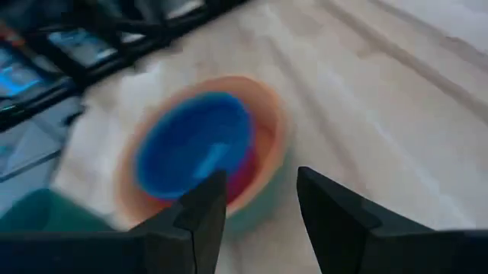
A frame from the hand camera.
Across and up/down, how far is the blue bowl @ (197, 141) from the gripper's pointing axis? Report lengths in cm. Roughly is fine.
Aligning the claw with the blue bowl @ (197, 141) in the end effector's frame takes 6 centimetres left and 5 centimetres down.

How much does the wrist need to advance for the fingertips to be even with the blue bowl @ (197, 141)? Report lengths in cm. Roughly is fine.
The approach-axis offset between the TCP and the blue bowl @ (197, 141) is 16 centimetres.

